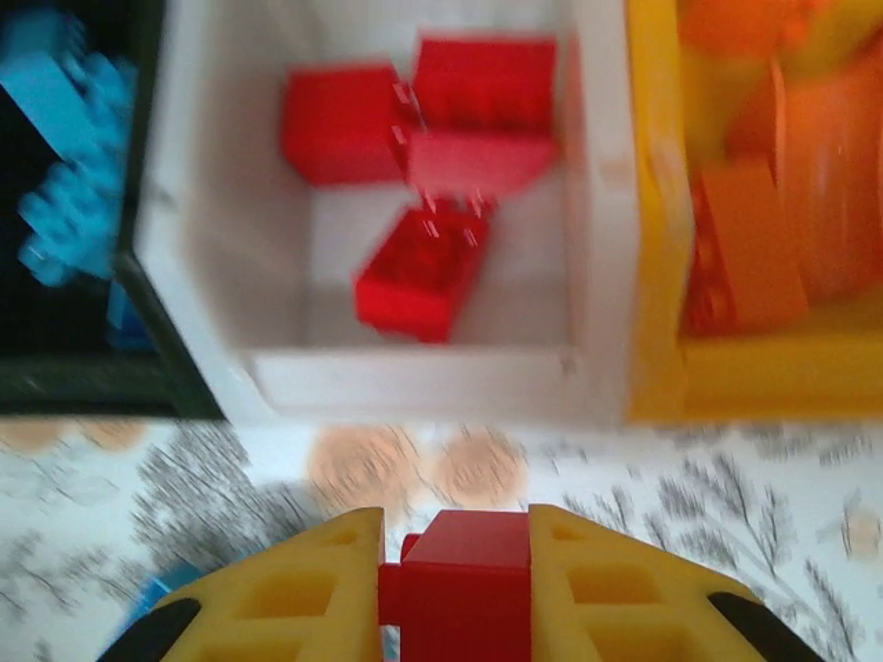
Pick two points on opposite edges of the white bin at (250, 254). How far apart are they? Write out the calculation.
Actual span ≈ 12.1 cm
Edge pixels: (140, 212), (638, 212)
Span in the image = 638 - 140 = 498 px
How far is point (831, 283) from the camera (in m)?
0.162
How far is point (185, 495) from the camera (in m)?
0.203
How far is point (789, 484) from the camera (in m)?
0.170
